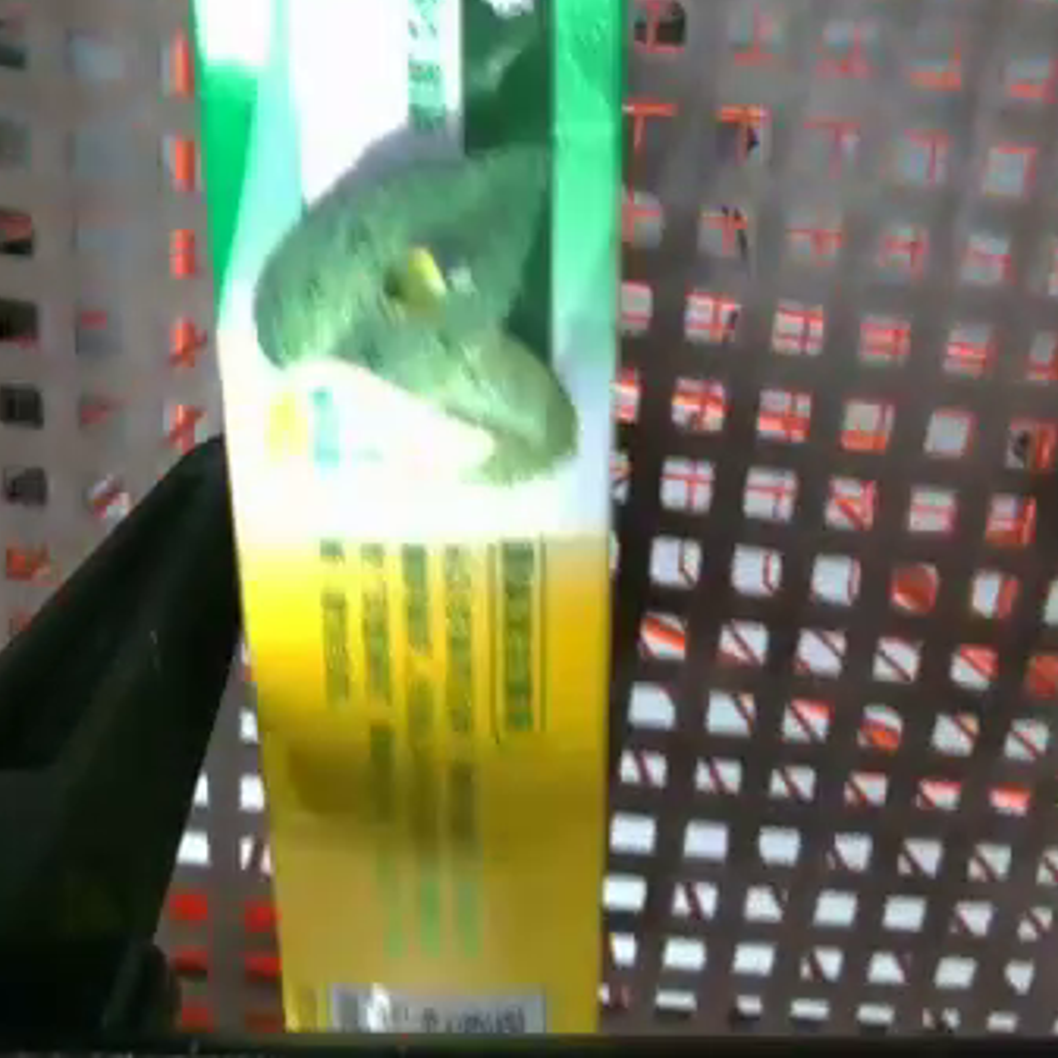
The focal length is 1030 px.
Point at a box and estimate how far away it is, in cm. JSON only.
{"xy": [409, 73], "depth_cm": 8.1}
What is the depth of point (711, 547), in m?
0.147
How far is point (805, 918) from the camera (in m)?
0.166
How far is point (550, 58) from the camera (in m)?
0.081
